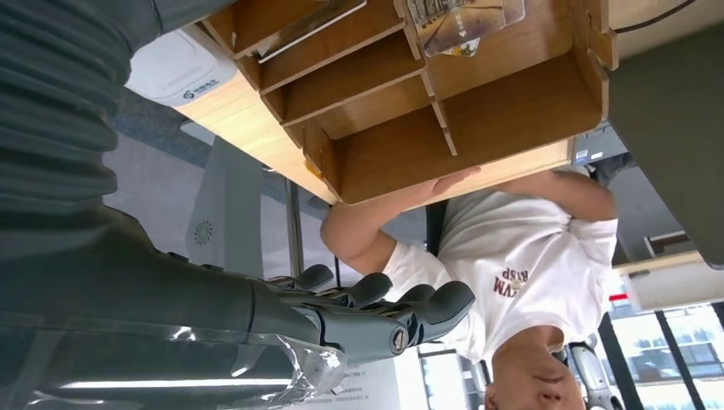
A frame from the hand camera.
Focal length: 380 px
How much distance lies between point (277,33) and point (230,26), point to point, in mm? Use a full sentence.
Point (230,26) lies at a distance from point (277,33) of about 31 mm.
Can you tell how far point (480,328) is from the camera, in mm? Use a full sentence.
The range from the camera to point (480,328) is 873 mm.
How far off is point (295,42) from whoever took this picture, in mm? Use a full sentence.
Point (295,42) is at a depth of 230 mm.
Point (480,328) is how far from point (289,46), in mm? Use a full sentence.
The distance of point (289,46) from point (480,328) is about 809 mm.
